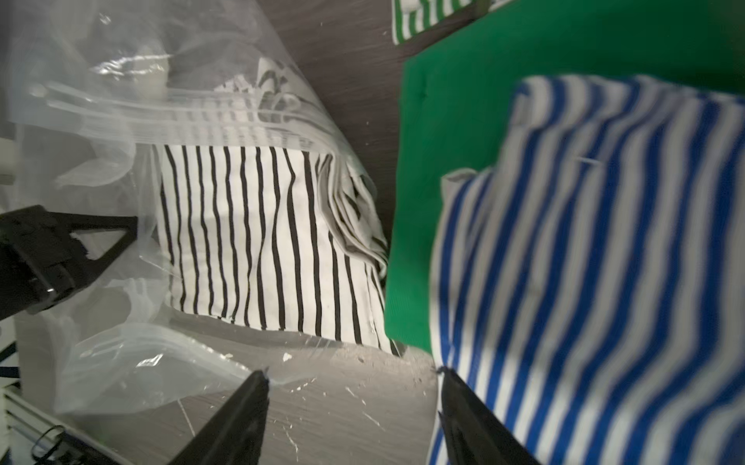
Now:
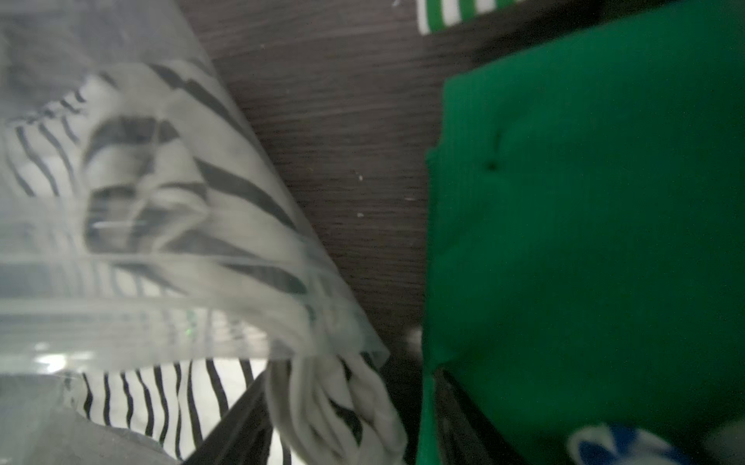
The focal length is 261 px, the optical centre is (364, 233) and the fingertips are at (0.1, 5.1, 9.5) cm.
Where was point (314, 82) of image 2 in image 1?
[343, 74]
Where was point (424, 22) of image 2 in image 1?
[395, 39]
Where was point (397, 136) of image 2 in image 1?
[385, 98]
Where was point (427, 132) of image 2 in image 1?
[398, 92]
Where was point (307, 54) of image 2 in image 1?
[341, 61]
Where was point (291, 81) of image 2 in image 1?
[332, 75]
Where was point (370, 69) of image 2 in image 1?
[372, 65]
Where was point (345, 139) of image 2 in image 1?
[358, 102]
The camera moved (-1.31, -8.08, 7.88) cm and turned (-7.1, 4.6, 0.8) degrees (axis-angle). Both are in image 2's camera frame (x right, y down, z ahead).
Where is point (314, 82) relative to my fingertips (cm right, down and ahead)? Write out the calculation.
Same point in image 1: (343, 74)
Lens distortion: small, but non-square pixels can throw off triangulation
Depth ≈ 10.4 cm
Right of the camera ≈ -2.0 cm
Down from the camera ≈ -5.6 cm
From the fingertips = (right, down, depth) - fingertips = (-2.0, -5.6, 10.4) - (0.1, 5.1, 9.5) = (-2.1, -10.7, 0.9) cm
Between the fingers? no
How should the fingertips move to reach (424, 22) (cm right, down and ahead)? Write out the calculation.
Same point in image 1: (395, 39)
Lens distortion: small
With the camera's turn undone = (395, 39) rotated by (7.1, -4.6, -0.8) degrees = (373, -15)
Parallax in x = 373 - 424 = -51 px
Pixels from centre = 373 - 364 = 9 px
Depth = (focal length × move right - pixels from centre × move ahead) / parallax = (261 × (-1.31) - 9 × 7.88) / (-51) = (-341.91 - 70.92) / (-51) = -412.83 / (-51) = 8.1 cm
Right of the camera ≈ 1.9 cm
Down from the camera ≈ -6.1 cm
From the fingertips = (right, down, depth) - fingertips = (1.9, -6.1, 8.1) - (0.1, 5.1, 9.5) = (1.8, -11.2, -1.4) cm
Between the fingers? no
